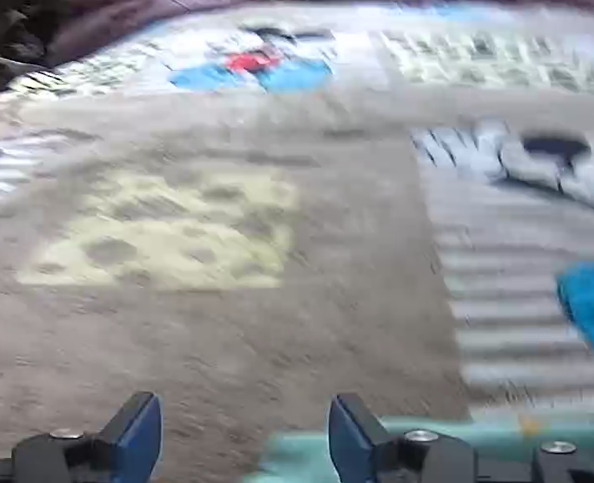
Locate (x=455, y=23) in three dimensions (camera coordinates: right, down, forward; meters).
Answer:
(0.273, -0.371, 0.995)

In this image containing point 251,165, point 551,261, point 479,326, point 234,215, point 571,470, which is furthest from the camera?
point 251,165

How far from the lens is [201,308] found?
10.96 inches

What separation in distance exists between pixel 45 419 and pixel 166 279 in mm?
106

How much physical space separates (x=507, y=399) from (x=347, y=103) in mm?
391

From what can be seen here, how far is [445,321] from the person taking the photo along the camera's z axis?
0.870 ft

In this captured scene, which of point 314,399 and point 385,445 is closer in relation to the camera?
point 385,445

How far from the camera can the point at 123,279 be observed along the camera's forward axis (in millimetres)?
303

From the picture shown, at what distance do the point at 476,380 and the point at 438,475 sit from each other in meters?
0.152

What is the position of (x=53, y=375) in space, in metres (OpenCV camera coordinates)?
(-0.098, 0.054, 0.235)

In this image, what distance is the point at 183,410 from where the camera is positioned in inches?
8.62

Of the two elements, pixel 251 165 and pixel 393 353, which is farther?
pixel 251 165

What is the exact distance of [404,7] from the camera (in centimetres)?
116.7

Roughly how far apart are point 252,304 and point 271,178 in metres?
0.149

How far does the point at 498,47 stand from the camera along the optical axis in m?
0.822

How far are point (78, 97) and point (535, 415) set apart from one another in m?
0.573

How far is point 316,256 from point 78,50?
1.188 meters

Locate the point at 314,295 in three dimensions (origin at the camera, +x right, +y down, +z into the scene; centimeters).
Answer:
(0.8, 2.5, 28.6)

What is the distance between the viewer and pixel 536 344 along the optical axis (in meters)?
0.247

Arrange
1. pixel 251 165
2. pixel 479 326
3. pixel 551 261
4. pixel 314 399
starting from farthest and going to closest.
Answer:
pixel 251 165 > pixel 551 261 > pixel 479 326 > pixel 314 399

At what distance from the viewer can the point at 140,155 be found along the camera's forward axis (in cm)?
45.9

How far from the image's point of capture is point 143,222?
360 millimetres

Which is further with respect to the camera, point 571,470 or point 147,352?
point 147,352
